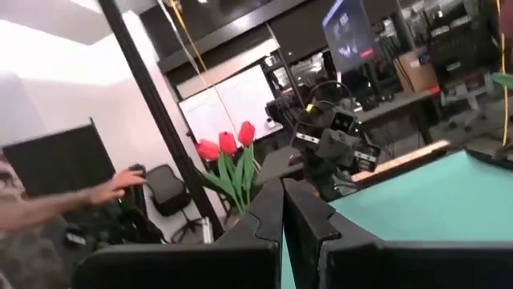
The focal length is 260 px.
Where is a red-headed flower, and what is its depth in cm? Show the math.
Position in the image: (227, 140)
Endpoints: (223, 131), (230, 155)
Size in the image = sqrt((230 - 223)**2 + (155 - 131)**2) = 25 px
Physical size ~ 4.7 cm
Distance from the camera = focal length * physical size / size in the image = 260 * 4.7 / 25 = 48.9 cm
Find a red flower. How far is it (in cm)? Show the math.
Position in the image: (207, 148)
Endpoints: (196, 150), (218, 150)
Size in the image = 218 - 196 = 22 px
Physical size ~ 4.1 cm
Distance from the camera = focal length * physical size / size in the image = 260 * 4.1 / 22 = 48.5 cm
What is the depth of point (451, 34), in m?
2.007
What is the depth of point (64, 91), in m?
2.854
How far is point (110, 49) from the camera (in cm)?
349.2
